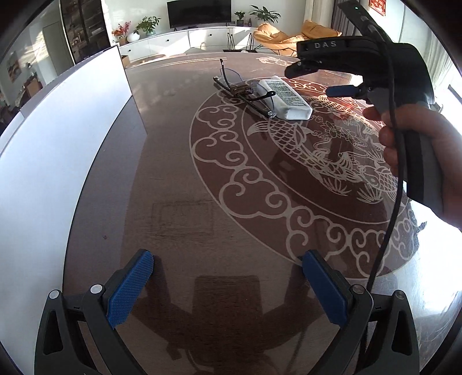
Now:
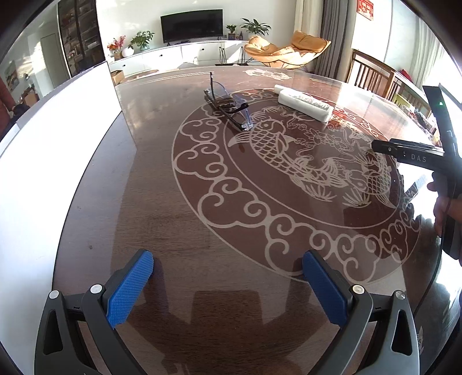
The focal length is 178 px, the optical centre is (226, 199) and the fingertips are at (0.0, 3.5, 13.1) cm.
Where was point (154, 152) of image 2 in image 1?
[169, 138]
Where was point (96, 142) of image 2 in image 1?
[106, 127]
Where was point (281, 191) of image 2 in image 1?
[300, 183]
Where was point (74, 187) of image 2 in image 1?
[85, 174]
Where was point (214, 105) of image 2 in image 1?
[229, 92]
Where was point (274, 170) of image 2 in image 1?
[293, 162]
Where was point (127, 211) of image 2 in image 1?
[143, 198]
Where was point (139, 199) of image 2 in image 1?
[155, 186]
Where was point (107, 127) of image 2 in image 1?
[118, 111]
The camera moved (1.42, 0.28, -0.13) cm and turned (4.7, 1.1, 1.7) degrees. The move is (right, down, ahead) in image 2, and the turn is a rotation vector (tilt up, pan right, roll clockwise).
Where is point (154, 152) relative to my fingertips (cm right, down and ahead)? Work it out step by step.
Match in image 1: (169, 138)
Lens distortion: too large to triangulate
Depth ≈ 17.8 cm
Right of the camera ≈ -7.9 cm
Down from the camera ≈ -5.2 cm
From the fingertips = (right, down, depth) - fingertips = (-7.9, -5.2, 17.8) - (0.0, 3.5, 13.1) = (-7.9, -8.7, 4.7) cm
Is that point where the fingertips would close? no
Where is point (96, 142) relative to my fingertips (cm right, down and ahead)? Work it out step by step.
Match in image 1: (106, 127)
Lens distortion: too large to triangulate
Depth ≈ 18.2 cm
Right of the camera ≈ -17.4 cm
Down from the camera ≈ -7.6 cm
From the fingertips = (right, down, depth) - fingertips = (-17.4, -7.6, 18.2) - (0.0, 3.5, 13.1) = (-17.4, -11.1, 5.1) cm
Is that point where the fingertips would close? no
